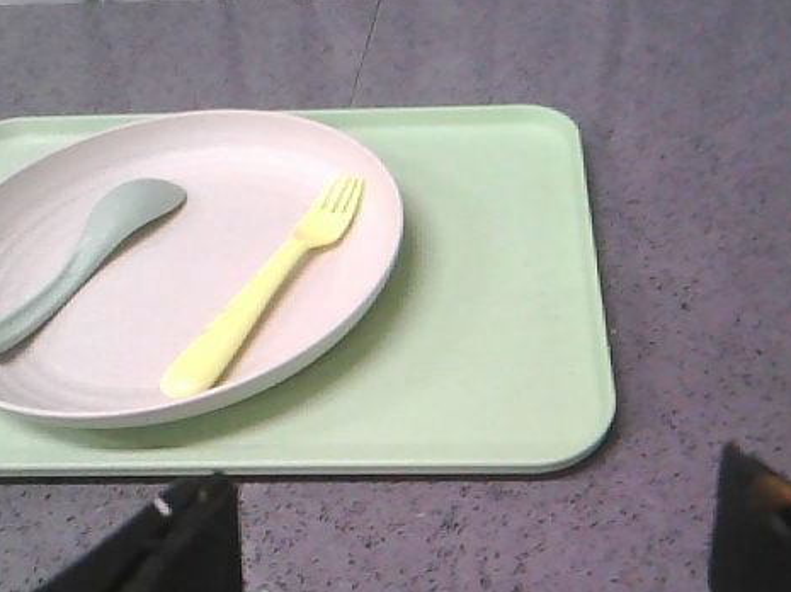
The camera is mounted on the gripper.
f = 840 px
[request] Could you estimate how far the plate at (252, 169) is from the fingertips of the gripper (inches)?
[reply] ~15.7 inches.
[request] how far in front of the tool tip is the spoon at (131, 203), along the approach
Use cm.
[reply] ~33.8 centimeters.
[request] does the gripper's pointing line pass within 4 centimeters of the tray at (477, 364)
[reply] No.
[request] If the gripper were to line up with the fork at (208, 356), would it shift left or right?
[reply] Left.
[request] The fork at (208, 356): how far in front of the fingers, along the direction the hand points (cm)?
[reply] ~24.6 centimeters.
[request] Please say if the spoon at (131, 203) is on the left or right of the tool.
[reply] Left.
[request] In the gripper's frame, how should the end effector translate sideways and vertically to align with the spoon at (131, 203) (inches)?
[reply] 7.0 inches left / 1.5 inches down.
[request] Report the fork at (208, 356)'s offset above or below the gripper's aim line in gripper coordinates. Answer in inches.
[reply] 3.3 inches down.
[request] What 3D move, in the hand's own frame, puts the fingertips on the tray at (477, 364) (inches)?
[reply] 0.2 inches right / 3.3 inches down / 9.4 inches forward.
